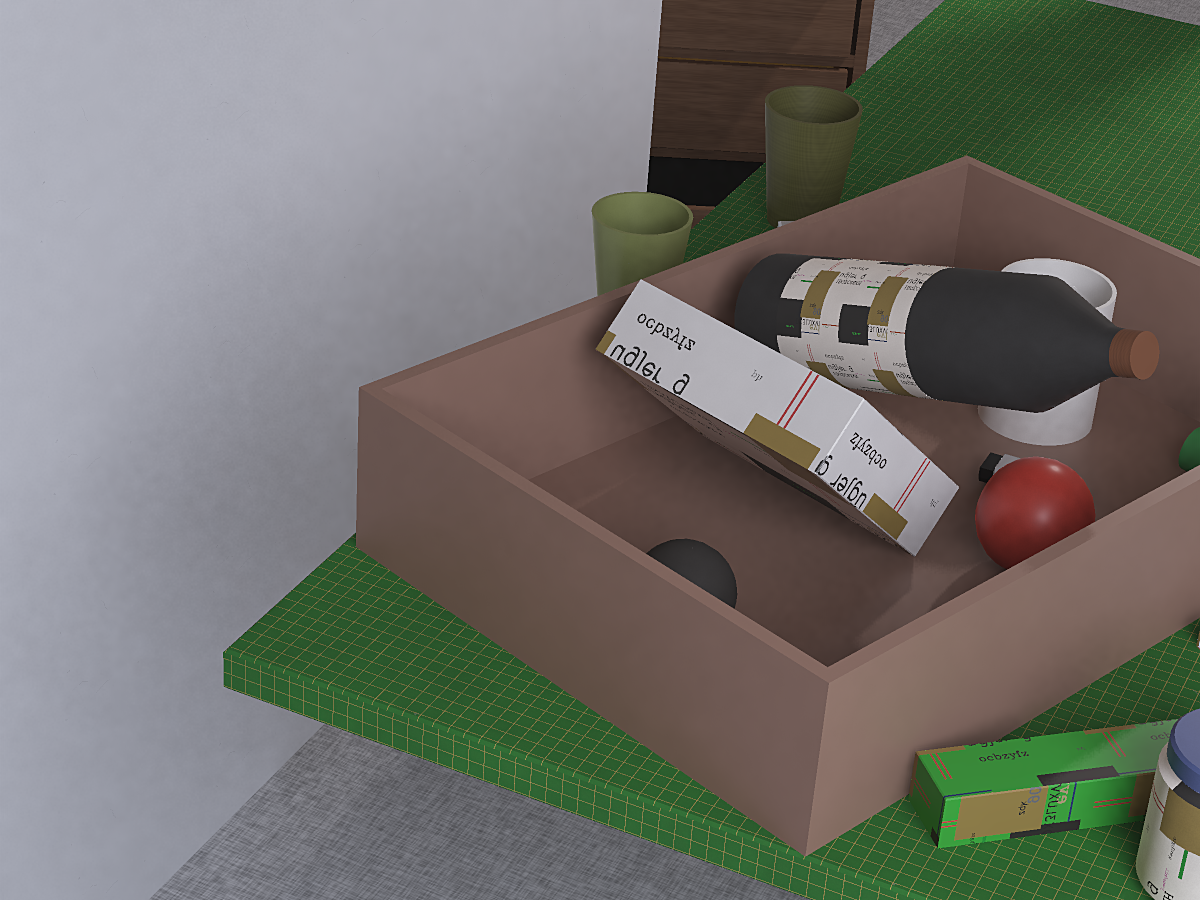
Q: camera to the cup at pixel [637, 237] longer than camera to the point at [1015, 631]?
A: Yep.
Q: depth of the bottle at pixel [938, 330]
A: Roughly 1.65 m.
Q: what is distance of the box at pixel [779, 416] to the camera
A: Roughly 1.61 m.
Q: camera to the point at [866, 591] distance pls
A: Roughly 1.67 m.
Q: closest to cam between the point at [493, 197] and the point at [877, 728]?
A: The point at [877, 728].
Q: Could you tell me how far apart the bottle at pixel [938, 330] and the point at [877, 728] really are?
A: Roughly 0.32 m.
